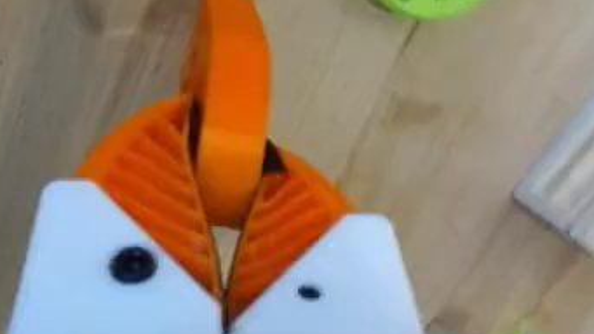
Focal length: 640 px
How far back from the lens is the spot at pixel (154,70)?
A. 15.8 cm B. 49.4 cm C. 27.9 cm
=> C
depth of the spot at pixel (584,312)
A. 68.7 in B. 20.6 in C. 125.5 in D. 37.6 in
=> B
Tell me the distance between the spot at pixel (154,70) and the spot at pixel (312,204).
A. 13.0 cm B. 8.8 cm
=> A
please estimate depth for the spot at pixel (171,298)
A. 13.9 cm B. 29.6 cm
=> A
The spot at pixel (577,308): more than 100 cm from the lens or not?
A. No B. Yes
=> A
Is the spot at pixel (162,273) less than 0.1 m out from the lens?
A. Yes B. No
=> B
